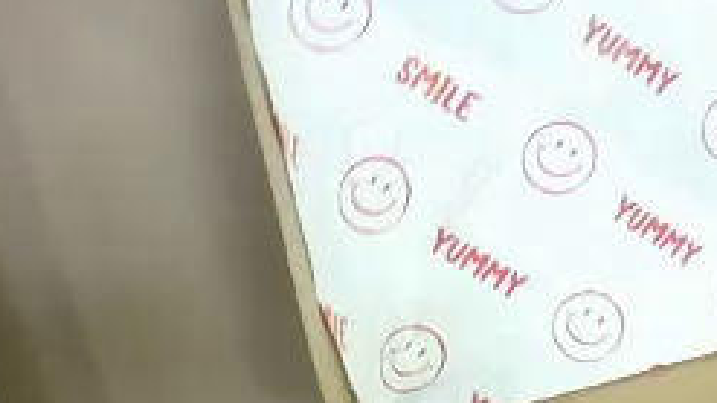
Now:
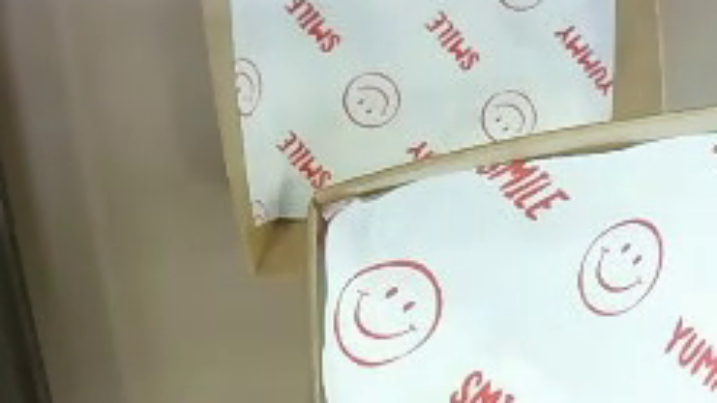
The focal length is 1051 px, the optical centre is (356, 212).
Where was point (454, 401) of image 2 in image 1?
moved
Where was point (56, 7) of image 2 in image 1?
out of view
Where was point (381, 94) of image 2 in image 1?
out of view
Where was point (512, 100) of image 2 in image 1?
out of view
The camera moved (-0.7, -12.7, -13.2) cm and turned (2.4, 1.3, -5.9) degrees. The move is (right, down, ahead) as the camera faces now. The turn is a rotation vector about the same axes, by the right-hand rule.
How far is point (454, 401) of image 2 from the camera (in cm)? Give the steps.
In image 1: it moved, so can't triangulate
Estimated depth ~ 16.3 cm
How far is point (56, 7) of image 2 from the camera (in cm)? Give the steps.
In image 1: out of view, so can't triangulate
Estimated depth ~ 31.9 cm
